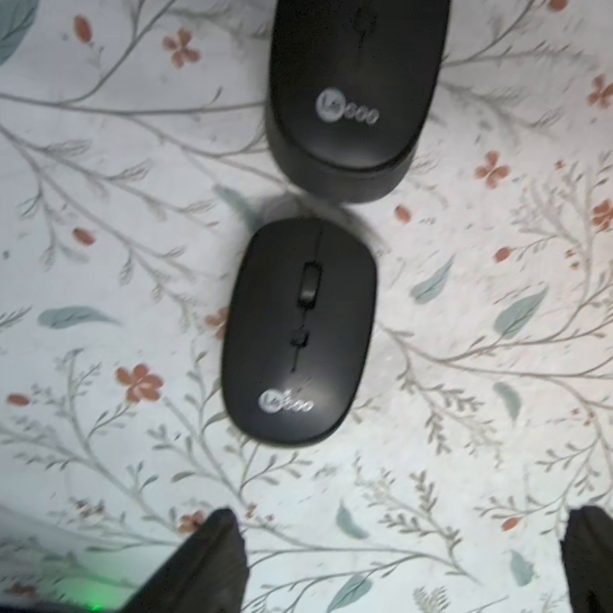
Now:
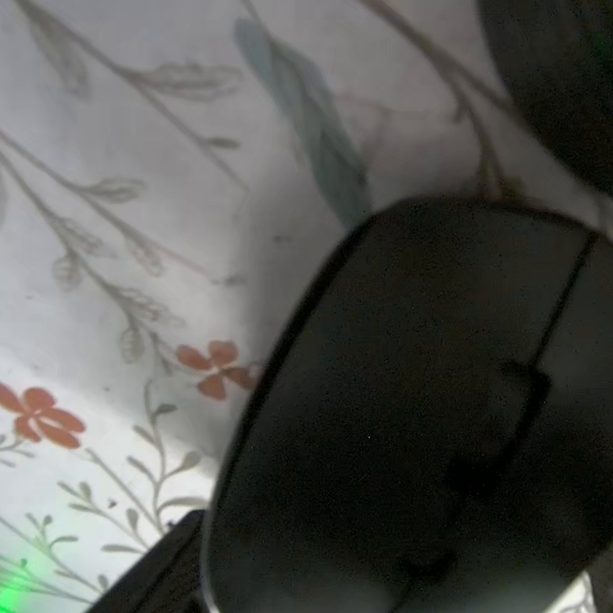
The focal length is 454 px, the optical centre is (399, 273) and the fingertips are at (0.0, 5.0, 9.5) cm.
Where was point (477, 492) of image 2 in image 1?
[309, 307]
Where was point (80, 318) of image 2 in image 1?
[162, 316]
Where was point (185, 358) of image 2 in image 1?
[208, 321]
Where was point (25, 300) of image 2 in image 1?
[138, 314]
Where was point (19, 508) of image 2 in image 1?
[124, 462]
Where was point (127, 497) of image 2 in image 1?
[185, 427]
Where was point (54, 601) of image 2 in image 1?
[141, 551]
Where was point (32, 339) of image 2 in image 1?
[139, 335]
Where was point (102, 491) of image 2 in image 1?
[172, 428]
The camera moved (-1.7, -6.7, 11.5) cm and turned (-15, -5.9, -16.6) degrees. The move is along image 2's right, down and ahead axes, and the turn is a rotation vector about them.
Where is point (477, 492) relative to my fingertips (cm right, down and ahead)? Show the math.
Same point in image 1: (309, 307)
Lens distortion: small
With the camera's turn undone = (309, 307) rotated by (15, 5.9, 16.6) degrees = (366, 168)
Parallax in y = 168 - 492 = -324 px
Pixels from centre = 168 - 273 = -105 px
Depth = (focal length * move down - pixels from centre * move ahead) / parallax = (454 * (-6.7) - (-105) * 11.5) / (-324) = (-3041.8 - (-1207.5)) / (-324) = -1834.3 / (-324) = 5.7 cm
Right of the camera = (x - centre x) * depth / focal length = (477 - 399) * 5.7 / 454 = 1.0 cm
Down from the camera = (y - centre y) * depth / focal length = (492 - 273) * 5.7 / 454 = 2.7 cm
From the fingertips = (right, down, depth) - fingertips = (1.0, 2.7, 5.7) - (0.0, 5.0, 9.5) = (1.0, -2.3, -3.8) cm
Would the fingertips close on that exact spot? no
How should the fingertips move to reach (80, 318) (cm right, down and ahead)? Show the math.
Same point in image 1: (162, 316)
Lens distortion: small
With the camera's turn undone = (162, 316) rotated by (15, 5.9, 16.6) degrees = (227, 136)
Parallax in y = 136 - 318 = -182 px
Pixels from centre = 136 - 273 = -137 px
Depth = (focal length * move down - pixels from centre * move ahead) / parallax = (454 * (-6.7) - (-137) * 11.5) / (-182) = (-3041.8 - (-1575.5)) / (-182) = -1466.3 / (-182) = 8.1 cm
Right of the camera = (x - centre x) * depth / focal length = (80 - 399) * 8.1 / 454 = -5.7 cm
Down from the camera = (y - centre y) * depth / focal length = (318 - 273) * 8.1 / 454 = 0.8 cm
From the fingertips = (right, down, depth) - fingertips = (-5.7, 0.8, 8.1) - (0.0, 5.0, 9.5) = (-5.7, -4.2, -1.4) cm
Would the fingertips close on that exact spot? no
